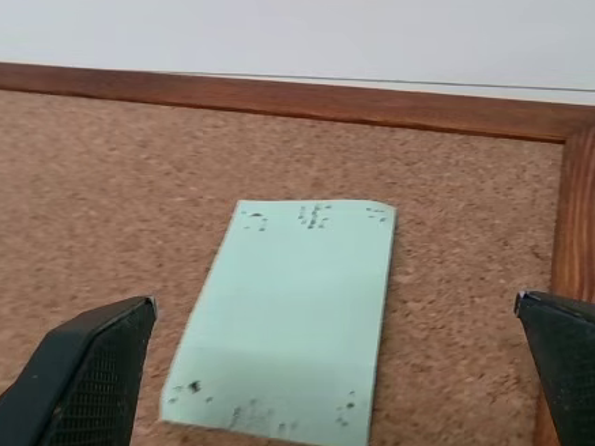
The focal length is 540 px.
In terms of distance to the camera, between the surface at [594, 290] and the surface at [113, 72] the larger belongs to the surface at [113, 72].
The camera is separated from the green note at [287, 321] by 14 centimeters.
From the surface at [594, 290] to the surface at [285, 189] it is 9 centimeters.
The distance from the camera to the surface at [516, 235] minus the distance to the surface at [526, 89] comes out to -6 centimeters.
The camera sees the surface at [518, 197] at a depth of 15 centimeters.
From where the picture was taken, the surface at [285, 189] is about 17 centimeters away.
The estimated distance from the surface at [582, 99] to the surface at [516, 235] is 8 centimeters.
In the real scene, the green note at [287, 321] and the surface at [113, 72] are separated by 15 centimeters, point to point.
